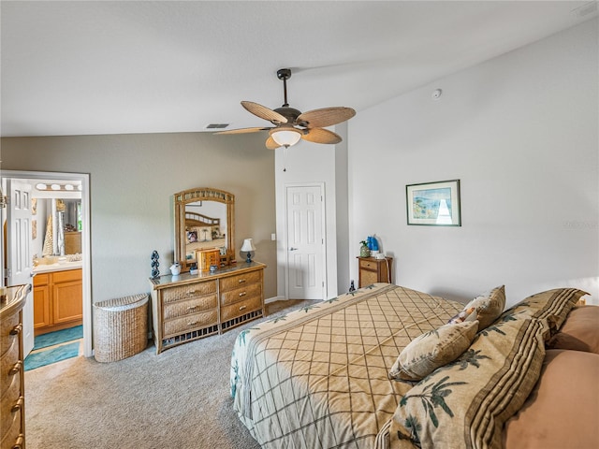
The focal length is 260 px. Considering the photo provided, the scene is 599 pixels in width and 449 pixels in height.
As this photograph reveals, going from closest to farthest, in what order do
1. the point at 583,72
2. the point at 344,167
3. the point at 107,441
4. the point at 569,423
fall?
1. the point at 569,423
2. the point at 107,441
3. the point at 583,72
4. the point at 344,167

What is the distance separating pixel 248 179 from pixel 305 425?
338cm

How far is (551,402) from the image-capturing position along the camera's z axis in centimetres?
87

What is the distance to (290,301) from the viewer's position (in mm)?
4367

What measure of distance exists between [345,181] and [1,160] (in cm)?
411

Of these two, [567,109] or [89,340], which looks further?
[89,340]

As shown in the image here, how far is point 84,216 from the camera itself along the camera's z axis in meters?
2.86

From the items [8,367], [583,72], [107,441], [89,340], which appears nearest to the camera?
[8,367]

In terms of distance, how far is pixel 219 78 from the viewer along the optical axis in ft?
6.86

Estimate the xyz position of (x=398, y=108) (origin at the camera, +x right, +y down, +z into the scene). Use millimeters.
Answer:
(1352, -1595, 3521)

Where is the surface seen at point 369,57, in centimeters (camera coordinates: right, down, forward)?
(60, -144, 222)

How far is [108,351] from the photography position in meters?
2.68

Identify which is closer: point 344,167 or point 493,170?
point 493,170

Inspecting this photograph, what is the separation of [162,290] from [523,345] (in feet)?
10.0

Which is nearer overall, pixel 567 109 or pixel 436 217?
pixel 567 109

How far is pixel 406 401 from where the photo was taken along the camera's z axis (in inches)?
39.8

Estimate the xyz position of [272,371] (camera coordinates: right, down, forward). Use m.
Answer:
(-0.16, 0.86, 1.50)

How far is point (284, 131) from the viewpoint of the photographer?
204 centimetres

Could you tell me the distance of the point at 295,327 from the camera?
74.6 inches

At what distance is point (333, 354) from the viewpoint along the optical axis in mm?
1543

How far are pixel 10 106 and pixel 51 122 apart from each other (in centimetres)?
41

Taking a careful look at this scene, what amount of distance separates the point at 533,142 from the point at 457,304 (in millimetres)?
1674

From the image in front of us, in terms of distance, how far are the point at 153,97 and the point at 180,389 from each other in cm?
256
